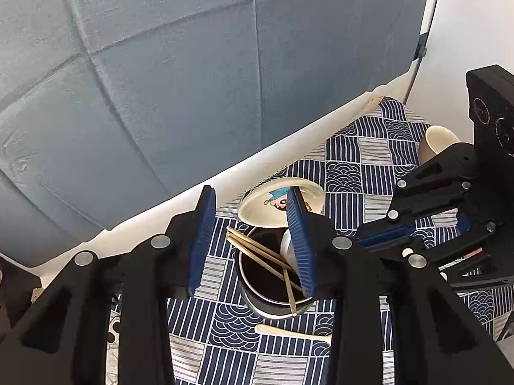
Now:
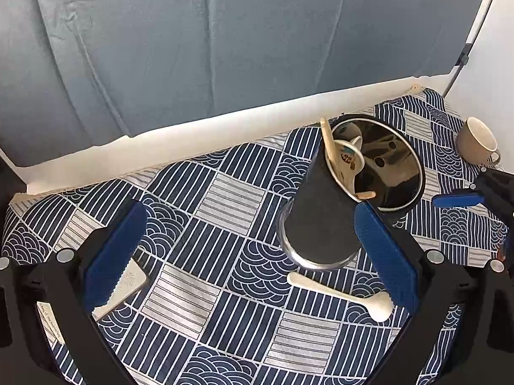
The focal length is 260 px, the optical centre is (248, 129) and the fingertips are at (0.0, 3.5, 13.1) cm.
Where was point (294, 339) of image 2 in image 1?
[270, 374]
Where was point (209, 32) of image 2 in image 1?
[137, 146]
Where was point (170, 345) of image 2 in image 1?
out of view
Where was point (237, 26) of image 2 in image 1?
[161, 132]
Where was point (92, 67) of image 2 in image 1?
[57, 195]
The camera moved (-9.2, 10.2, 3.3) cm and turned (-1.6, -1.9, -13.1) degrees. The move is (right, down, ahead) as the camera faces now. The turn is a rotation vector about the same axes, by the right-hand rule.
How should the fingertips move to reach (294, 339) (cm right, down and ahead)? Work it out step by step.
In image 1: (270, 374)
Lens distortion: too large to triangulate
Depth ≈ 21.8 cm
Right of the camera ≈ 5.1 cm
Down from the camera ≈ 23.9 cm
Offset = (right, down, depth) - fingertips = (5.1, 23.9, 21.8) - (0.0, 3.5, 13.1) = (5.1, 20.4, 8.7) cm
Is that point where the fingertips would close? no
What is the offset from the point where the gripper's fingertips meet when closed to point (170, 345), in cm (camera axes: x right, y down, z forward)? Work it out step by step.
In image 1: out of view, so can't triangulate
Depth ≈ 20.2 cm
Right of the camera ≈ -8.7 cm
Down from the camera ≈ 23.9 cm
Offset = (right, down, depth) - fingertips = (-8.7, 23.9, 20.2) - (0.0, 3.5, 13.1) = (-8.7, 20.4, 7.1) cm
Is that point where the fingertips would close? no
